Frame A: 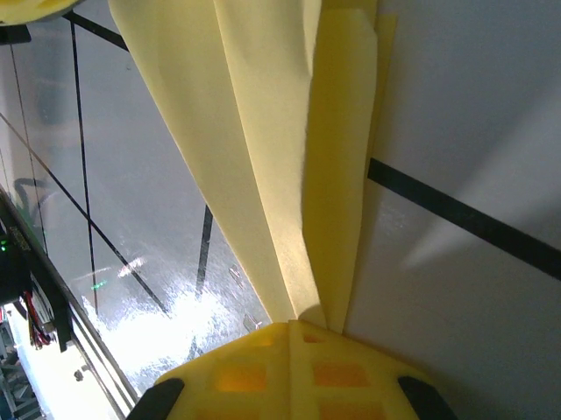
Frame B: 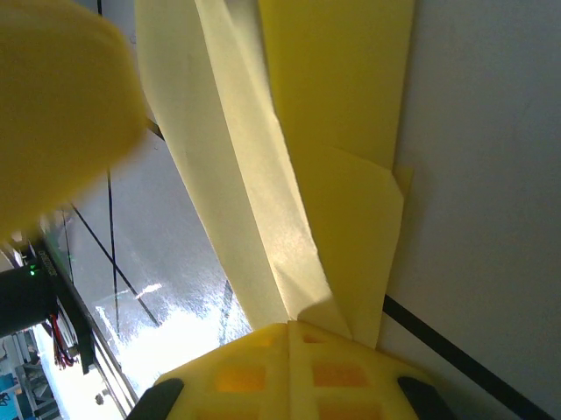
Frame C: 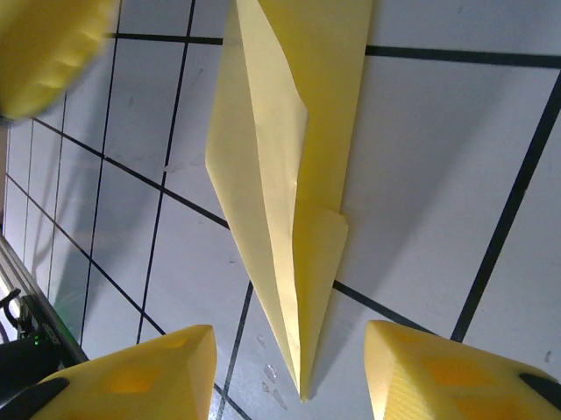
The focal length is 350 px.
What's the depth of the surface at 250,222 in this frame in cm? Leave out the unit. 19
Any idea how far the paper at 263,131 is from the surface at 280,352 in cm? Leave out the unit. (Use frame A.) 5
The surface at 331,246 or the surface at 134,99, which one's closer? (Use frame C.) surface at 331,246
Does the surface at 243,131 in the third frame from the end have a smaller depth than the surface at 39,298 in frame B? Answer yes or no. yes
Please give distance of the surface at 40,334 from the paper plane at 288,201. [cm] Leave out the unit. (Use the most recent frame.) 40
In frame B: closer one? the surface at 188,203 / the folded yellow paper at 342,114 folded yellow paper at 342,114
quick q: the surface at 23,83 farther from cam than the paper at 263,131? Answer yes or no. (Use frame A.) yes
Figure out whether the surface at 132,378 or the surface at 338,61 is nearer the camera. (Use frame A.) surface at 338,61
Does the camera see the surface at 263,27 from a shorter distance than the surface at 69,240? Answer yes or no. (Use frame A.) yes
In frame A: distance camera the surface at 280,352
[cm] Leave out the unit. 7
